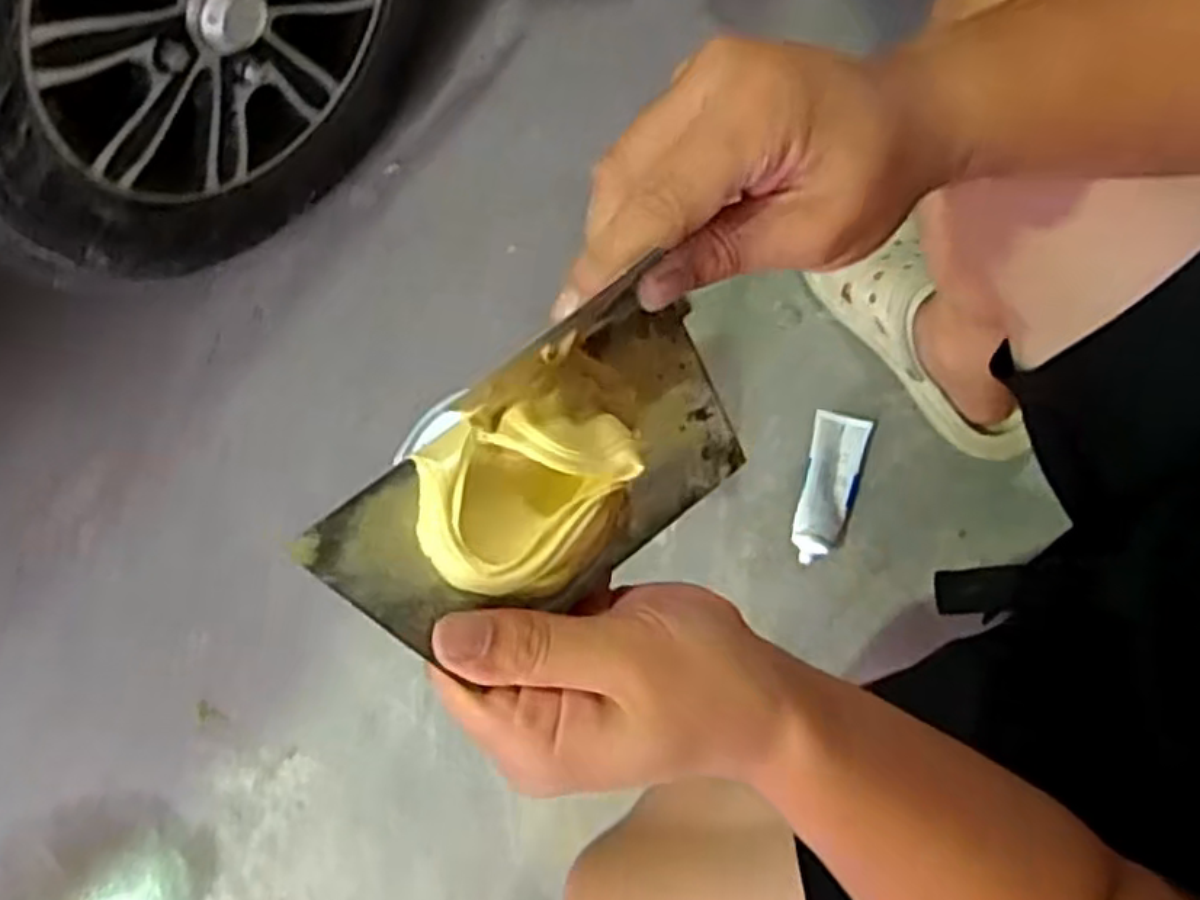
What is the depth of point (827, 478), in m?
0.843
